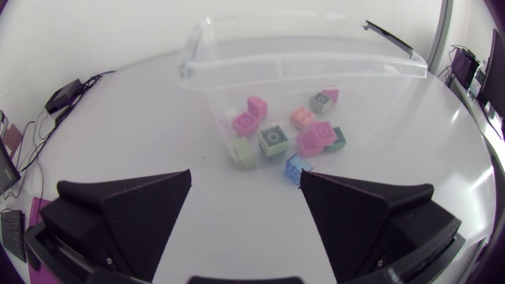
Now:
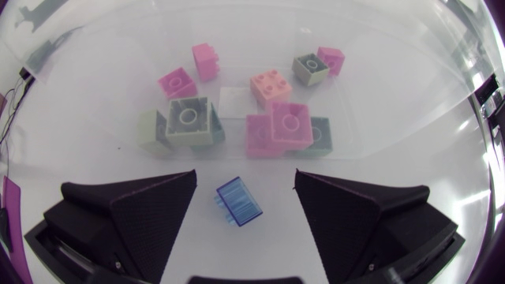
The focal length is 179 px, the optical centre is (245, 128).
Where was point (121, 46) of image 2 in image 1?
[176, 99]
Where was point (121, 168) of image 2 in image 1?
[215, 178]
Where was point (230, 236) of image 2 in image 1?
[302, 200]
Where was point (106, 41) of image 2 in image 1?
[154, 94]
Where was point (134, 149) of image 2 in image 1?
[224, 165]
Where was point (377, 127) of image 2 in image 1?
[369, 128]
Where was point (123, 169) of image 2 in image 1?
[218, 178]
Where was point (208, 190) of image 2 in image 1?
[283, 177]
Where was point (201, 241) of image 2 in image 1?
[286, 207]
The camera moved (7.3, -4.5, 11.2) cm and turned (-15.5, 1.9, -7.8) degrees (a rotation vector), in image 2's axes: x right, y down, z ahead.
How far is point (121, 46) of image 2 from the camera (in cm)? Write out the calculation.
Same point in image 1: (176, 99)
Lens distortion: too large to triangulate
Estimated depth ~ 25.4 cm
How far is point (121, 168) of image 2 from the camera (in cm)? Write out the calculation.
Same point in image 1: (215, 178)
Lens distortion: too large to triangulate
Estimated depth ~ 15.2 cm
